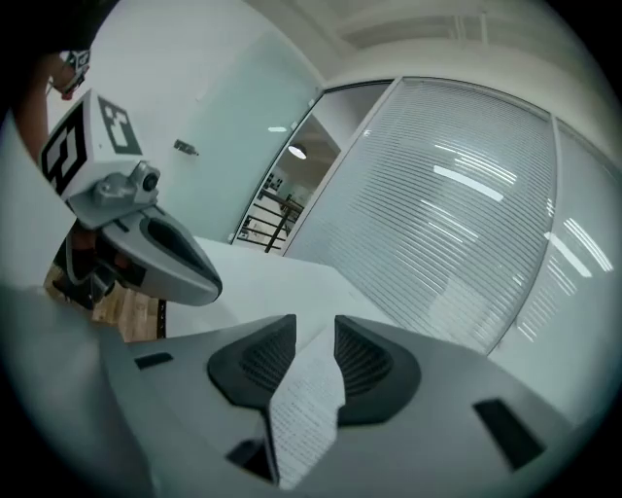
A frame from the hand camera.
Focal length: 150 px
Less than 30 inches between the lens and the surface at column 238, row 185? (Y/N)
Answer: N
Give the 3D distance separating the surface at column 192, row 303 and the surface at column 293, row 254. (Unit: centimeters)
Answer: 75.3 centimeters
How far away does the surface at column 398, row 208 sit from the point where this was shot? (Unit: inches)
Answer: 21.8 inches
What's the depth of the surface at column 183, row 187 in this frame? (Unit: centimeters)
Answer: 95.1 centimeters
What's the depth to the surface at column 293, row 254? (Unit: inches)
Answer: 33.3 inches
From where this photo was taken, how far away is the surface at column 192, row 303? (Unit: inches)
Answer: 3.7 inches
